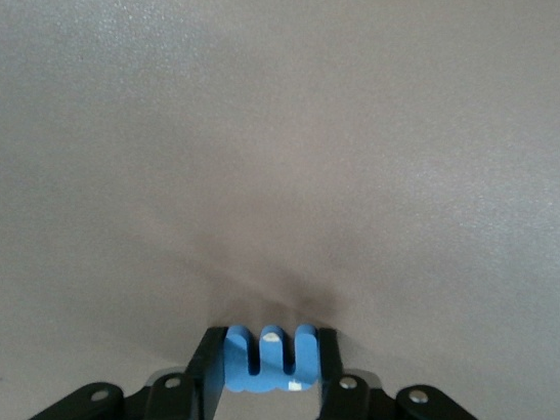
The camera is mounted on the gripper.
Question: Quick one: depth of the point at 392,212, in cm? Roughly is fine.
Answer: 15 centimeters

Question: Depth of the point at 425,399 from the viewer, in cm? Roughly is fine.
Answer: 10 centimeters

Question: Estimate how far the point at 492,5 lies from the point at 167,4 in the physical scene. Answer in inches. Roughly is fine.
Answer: 4 inches

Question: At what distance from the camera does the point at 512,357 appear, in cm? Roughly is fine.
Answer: 15 centimeters

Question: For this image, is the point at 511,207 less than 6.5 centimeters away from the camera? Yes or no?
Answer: no

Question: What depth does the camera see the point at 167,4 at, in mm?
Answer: 136 millimeters

